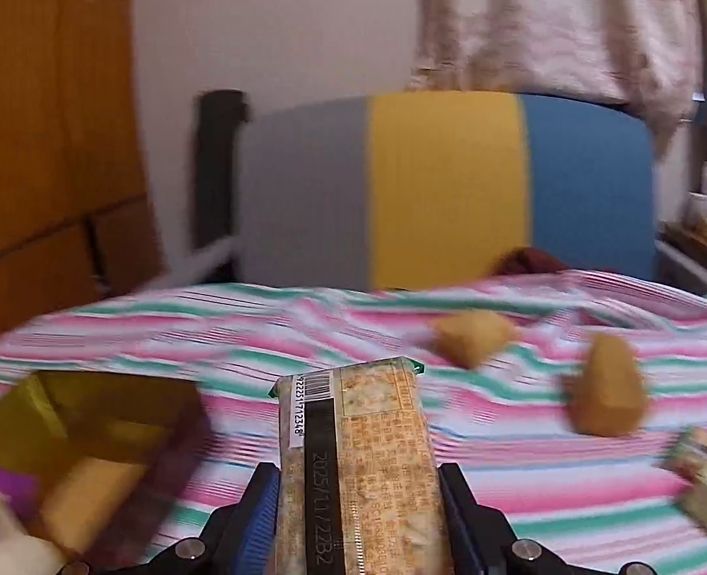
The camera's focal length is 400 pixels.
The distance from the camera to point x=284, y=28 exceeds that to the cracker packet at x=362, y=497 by 989 millimetres.
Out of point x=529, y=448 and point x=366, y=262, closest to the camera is point x=529, y=448.
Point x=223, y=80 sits 1179 millimetres from the camera.
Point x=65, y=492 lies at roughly 185 millimetres from the camera.
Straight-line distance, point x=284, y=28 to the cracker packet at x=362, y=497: 1360 millimetres.
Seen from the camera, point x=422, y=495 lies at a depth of 94 millimetres.
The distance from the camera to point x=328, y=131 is 973 millimetres.
